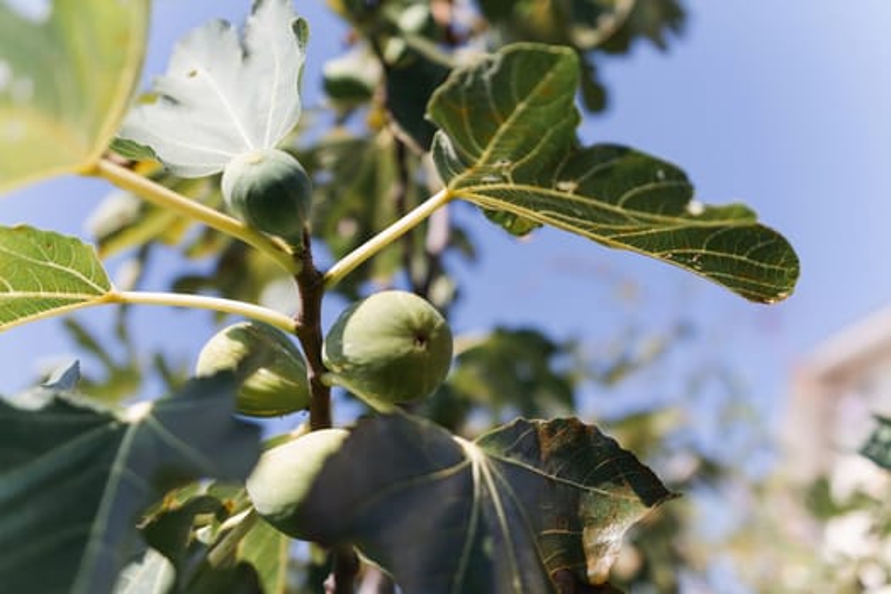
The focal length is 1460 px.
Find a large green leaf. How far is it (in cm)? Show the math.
Location: (594, 180)
Edge pixels: (438, 92), (791, 289)
Apparent span = √((791 - 438)² + (289 - 92)²) = 404 px
Physical span ≈ 13.2 cm
Distance = focal length · physical span / apparent span = 1460 · 13.2 / 404 = 47.7 cm
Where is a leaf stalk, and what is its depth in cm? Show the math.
Location: (194, 211)
Edge pixels: (95, 165), (297, 260)
Apparent span = √((297 - 95)² + (260 - 165)²) = 223 px
Physical span ≈ 7.3 cm
Distance = focal length · physical span / apparent span = 1460 · 7.3 / 223 = 47.8 cm
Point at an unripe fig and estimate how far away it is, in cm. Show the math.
Location: (389, 348)
Edge pixels: (323, 357), (450, 341)
Apparent span = √((450 - 323)² + (357 - 341)²) = 128 px
Physical span ≈ 4.2 cm
Distance = focal length · physical span / apparent span = 1460 · 4.2 / 128 = 47.9 cm
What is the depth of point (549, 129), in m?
0.47
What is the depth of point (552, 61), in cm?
44.4
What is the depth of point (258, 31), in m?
0.56
